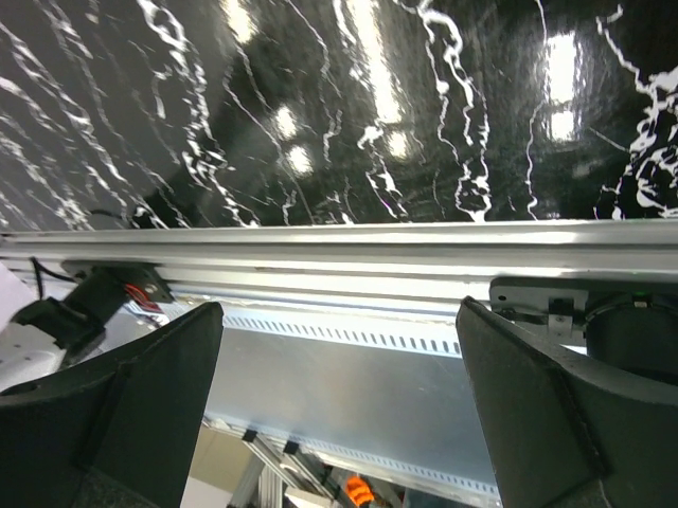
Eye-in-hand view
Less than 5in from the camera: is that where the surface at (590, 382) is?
Yes
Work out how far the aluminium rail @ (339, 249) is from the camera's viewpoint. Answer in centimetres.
37.5cm
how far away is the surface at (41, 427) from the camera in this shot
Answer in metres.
0.061m
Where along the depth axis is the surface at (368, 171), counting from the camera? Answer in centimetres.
30.5cm
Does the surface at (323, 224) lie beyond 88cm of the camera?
No
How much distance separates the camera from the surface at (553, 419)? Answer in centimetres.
8.3cm
